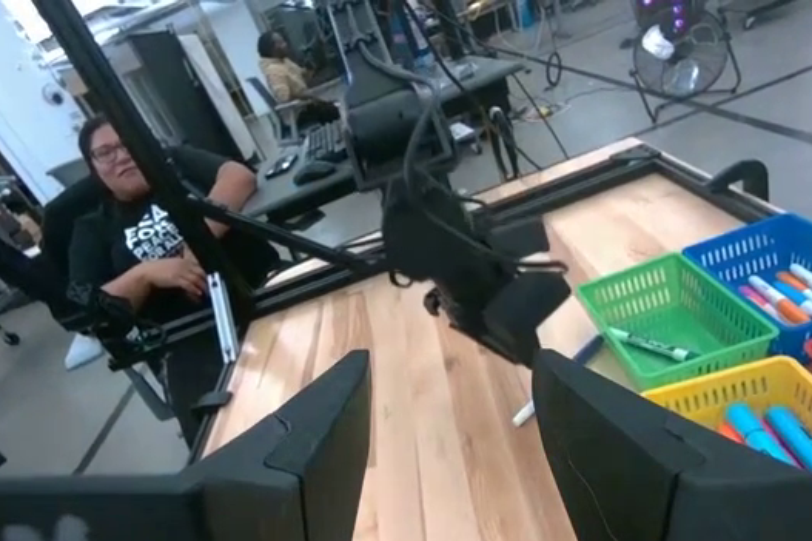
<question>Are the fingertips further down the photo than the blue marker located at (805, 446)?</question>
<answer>No.</answer>
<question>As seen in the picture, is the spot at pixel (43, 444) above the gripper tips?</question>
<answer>No.</answer>
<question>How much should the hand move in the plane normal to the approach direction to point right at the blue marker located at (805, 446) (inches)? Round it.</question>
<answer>Right 10 in, down 7 in.</answer>
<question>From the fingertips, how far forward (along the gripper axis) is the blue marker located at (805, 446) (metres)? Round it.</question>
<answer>Approx. 0.18 m.</answer>
